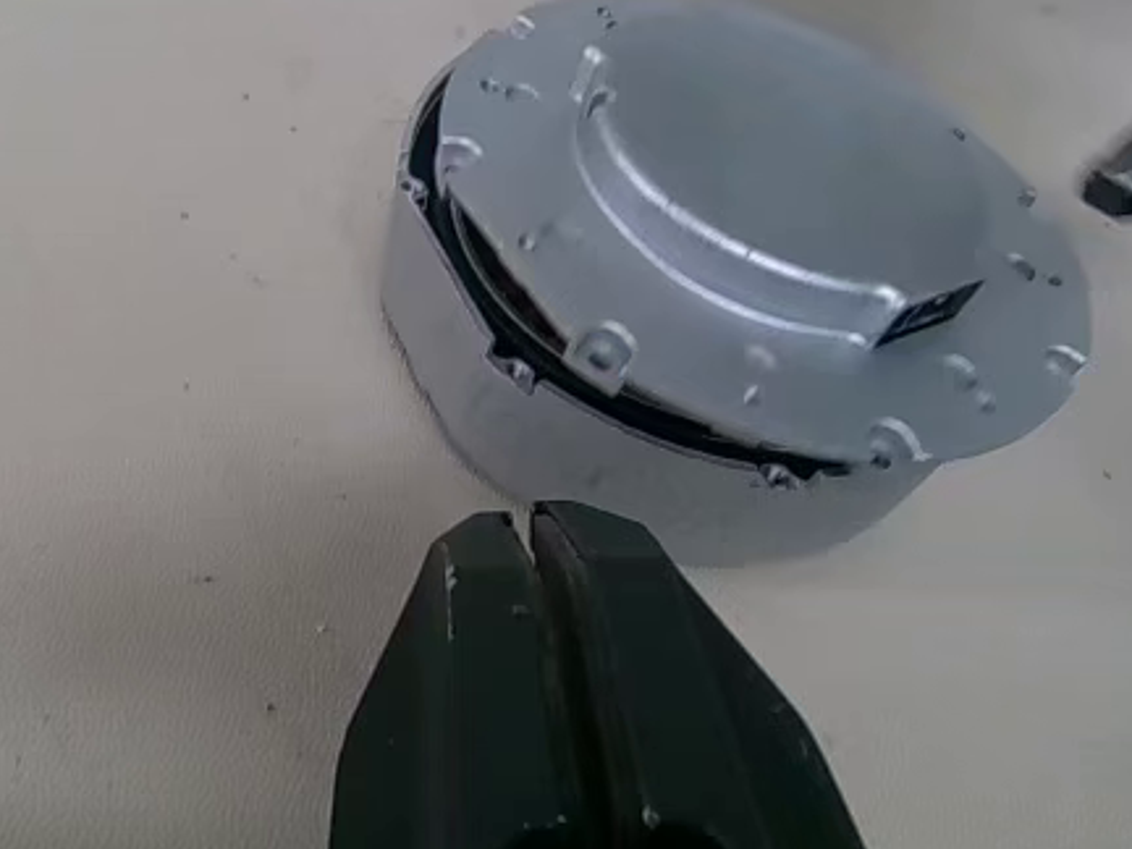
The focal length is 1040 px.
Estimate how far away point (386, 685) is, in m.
0.076
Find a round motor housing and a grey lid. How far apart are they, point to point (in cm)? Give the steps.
Round motor housing: at (475, 352), depth ≈ 12.7 cm
Grey lid: at (763, 221), depth ≈ 12.1 cm
Gap across the image ≈ 3.6 cm
Depth gap = 12.7 - 12.1 = 0.6 cm
Straight-line distance = sqrt(gap across the image^2 + depth gap^2) = sqrt(3.6^2 + 0.6^2) = 3.6 cm
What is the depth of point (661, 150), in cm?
12.7
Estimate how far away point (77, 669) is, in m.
0.123
